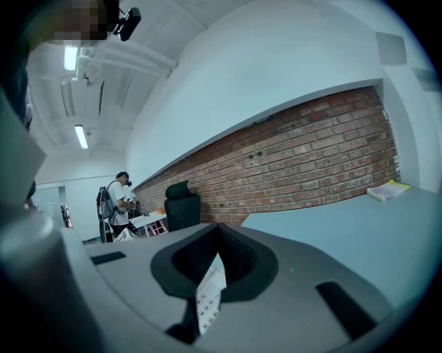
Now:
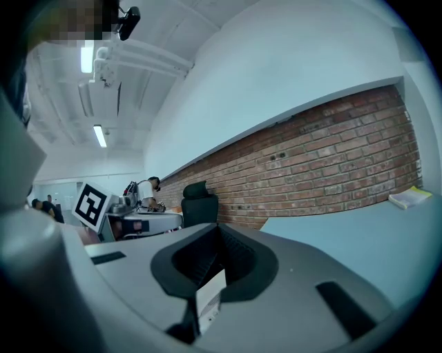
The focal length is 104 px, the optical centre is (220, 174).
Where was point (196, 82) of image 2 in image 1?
[178, 81]
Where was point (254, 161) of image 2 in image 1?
[233, 160]
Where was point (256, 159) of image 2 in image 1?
[235, 158]
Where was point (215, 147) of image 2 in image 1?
[196, 146]
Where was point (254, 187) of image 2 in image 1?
[234, 185]
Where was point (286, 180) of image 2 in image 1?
[264, 178]
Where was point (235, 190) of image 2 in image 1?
[216, 189]
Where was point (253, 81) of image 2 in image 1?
[232, 82]
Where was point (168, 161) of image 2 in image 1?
[150, 162]
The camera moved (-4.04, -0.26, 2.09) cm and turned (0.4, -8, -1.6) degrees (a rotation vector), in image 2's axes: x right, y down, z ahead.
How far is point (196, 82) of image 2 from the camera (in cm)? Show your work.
In image 1: (178, 81)
Lens distortion: too large to triangulate
Depth ≈ 103.6 cm
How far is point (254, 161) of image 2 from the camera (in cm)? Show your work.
In image 1: (233, 160)
Lens distortion: small
Without the rotation = (233, 160) rotated by (-0.4, 8, 1.6) degrees = (248, 161)
Parallax in x = 248 - 254 = -6 px, too small to triangulate
Depth ≈ 80.4 cm
